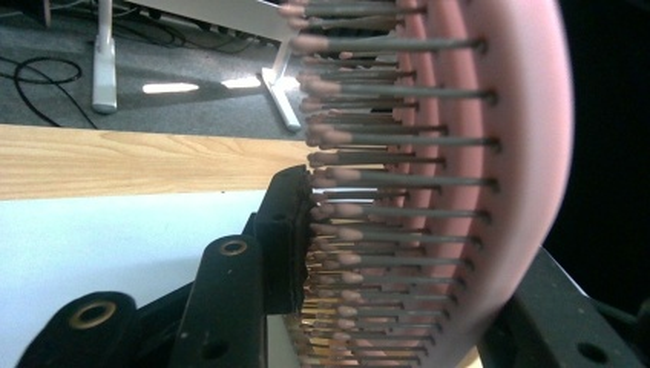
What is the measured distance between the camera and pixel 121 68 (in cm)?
135.8

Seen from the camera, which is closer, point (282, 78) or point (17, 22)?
point (17, 22)

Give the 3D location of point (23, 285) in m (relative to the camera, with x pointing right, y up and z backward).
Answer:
(-0.159, -0.054, -0.175)

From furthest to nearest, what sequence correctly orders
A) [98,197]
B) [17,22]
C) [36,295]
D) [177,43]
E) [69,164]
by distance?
[177,43], [17,22], [69,164], [98,197], [36,295]

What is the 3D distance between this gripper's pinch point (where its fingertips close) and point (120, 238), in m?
0.18

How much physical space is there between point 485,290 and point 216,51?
196.9cm

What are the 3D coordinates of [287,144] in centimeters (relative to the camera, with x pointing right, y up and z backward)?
(-4.5, 4.8, -40.4)

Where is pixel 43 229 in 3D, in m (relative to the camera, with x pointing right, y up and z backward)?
(-0.169, -0.027, -0.199)

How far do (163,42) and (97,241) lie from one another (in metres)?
1.72

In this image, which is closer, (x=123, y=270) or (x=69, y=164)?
(x=123, y=270)

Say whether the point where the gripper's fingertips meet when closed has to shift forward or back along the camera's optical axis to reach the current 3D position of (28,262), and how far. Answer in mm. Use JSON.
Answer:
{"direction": "forward", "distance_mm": 70}

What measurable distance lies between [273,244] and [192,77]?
1.64m

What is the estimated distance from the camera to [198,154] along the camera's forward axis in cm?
32.8

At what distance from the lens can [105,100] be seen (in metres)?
1.15

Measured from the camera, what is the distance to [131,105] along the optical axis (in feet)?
4.05

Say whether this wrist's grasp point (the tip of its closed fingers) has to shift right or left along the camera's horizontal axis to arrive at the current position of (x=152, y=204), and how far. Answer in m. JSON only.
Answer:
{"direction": "left", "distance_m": 0.136}

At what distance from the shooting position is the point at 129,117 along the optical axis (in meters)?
1.19

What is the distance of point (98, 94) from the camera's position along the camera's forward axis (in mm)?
1159

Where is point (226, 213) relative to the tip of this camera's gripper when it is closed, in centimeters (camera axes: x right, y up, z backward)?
(-8.8, -1.6, -15.1)

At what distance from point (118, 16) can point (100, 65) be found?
1.621 feet

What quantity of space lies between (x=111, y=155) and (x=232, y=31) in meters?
1.93

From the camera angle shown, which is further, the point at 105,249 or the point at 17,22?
the point at 17,22

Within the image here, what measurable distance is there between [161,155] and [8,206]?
12.0 cm

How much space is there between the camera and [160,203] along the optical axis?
247 millimetres

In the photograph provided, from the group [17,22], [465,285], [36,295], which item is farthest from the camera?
[17,22]

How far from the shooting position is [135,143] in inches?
11.95

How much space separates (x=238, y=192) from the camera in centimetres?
28.7
